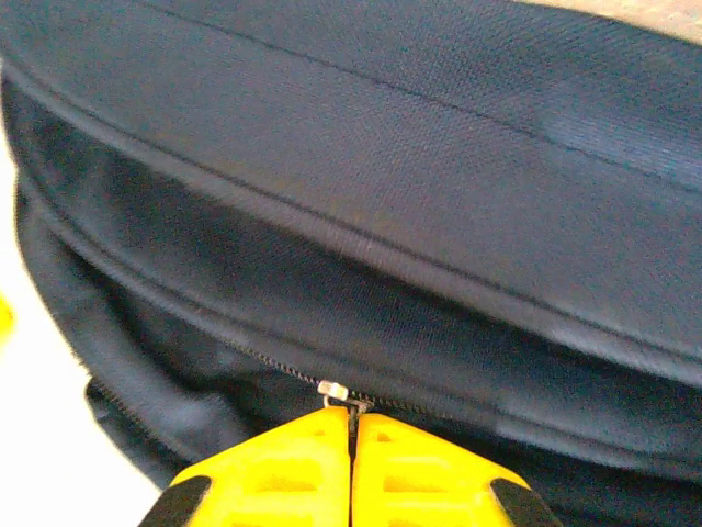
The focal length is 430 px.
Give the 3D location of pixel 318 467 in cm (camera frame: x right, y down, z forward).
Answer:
(-0.5, 3.2, 6.9)

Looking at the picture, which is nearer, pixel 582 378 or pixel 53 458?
pixel 582 378

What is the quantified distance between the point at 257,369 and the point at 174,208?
49mm

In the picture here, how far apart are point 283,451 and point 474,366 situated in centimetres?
4.2

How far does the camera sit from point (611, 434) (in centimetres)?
8.5

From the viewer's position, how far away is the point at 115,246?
4.66 inches

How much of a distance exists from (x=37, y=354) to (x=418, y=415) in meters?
0.199

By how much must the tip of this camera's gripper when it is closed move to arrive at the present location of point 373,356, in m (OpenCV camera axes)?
(0.004, -0.017, 0.001)

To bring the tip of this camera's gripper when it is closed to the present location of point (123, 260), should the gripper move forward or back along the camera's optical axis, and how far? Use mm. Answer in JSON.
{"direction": "forward", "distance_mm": 24}

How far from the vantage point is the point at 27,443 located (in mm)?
201

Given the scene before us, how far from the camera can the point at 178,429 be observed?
12.4 cm

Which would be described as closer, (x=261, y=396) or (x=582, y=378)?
(x=582, y=378)

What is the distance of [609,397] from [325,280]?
65 mm

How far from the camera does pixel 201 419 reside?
122mm

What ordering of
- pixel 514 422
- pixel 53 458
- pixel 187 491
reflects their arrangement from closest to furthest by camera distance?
1. pixel 187 491
2. pixel 514 422
3. pixel 53 458

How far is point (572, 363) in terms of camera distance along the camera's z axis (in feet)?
0.289

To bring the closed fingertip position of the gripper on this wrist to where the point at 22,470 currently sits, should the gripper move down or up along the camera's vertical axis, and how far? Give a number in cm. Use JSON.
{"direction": "down", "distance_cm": 5.8}

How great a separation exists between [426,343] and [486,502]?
38 millimetres

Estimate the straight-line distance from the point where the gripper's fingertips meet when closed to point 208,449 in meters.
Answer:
0.051

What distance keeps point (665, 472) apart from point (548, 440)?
0.024 m

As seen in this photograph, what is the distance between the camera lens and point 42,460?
0.198 metres

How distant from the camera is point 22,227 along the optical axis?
0.141 m

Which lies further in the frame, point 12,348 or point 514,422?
point 12,348

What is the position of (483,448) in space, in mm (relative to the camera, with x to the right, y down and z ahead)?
(31, 42, 100)

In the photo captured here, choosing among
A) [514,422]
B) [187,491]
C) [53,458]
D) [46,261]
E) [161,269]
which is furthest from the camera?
[53,458]

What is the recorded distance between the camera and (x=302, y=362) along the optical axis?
97mm

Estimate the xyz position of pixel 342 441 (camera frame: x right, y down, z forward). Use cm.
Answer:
(-0.1, 3.1, 7.5)
